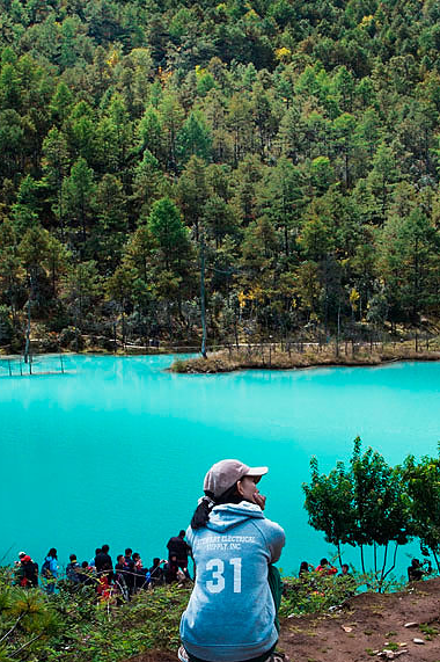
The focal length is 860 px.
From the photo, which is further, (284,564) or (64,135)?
(64,135)

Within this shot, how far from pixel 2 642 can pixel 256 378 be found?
1823 inches

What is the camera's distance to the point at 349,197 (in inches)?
3065

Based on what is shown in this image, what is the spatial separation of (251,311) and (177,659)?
6322cm

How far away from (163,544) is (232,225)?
58.3m

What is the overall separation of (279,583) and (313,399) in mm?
34291

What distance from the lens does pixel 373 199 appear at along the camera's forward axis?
79103 mm

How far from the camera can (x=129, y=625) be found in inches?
284

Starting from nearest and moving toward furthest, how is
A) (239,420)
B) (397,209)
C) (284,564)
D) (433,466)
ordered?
1. (433,466)
2. (284,564)
3. (239,420)
4. (397,209)

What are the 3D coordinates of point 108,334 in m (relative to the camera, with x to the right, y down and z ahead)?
(-8.39, 0.28, 65.36)

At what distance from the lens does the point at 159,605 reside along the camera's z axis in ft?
24.6

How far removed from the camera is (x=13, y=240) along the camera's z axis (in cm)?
6807

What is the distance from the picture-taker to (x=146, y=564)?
16.2 m

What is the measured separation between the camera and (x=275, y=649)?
231 inches

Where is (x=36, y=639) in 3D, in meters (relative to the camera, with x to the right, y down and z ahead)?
(-1.28, 2.15, 5.98)

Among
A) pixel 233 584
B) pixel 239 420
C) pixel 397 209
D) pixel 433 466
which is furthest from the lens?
pixel 397 209

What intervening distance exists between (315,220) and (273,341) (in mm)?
10380

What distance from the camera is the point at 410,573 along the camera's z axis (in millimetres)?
12073

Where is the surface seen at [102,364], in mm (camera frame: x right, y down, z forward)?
(-7808, 2252, 57715)

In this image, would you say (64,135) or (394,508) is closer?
(394,508)

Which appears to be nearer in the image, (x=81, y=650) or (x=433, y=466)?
(x=81, y=650)

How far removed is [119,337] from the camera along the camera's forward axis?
65.4 m

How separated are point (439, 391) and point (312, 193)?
4128 cm
